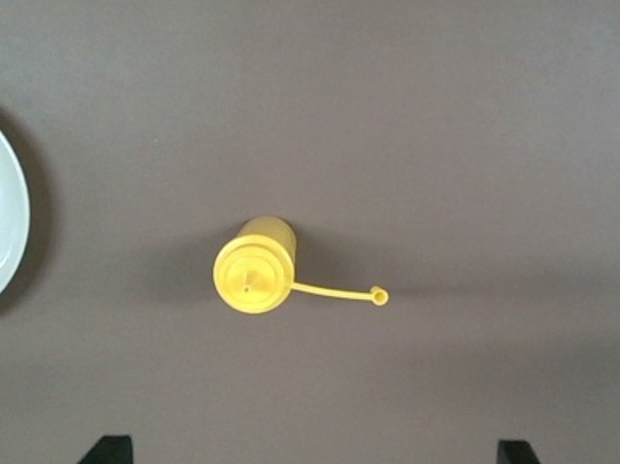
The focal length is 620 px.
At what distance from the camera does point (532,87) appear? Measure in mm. 488 millimeters
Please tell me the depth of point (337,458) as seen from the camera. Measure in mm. 534 millimeters
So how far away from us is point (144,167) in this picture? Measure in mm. 502 millimeters
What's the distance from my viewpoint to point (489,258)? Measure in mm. 506 millimeters
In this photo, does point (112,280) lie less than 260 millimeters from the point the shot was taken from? no
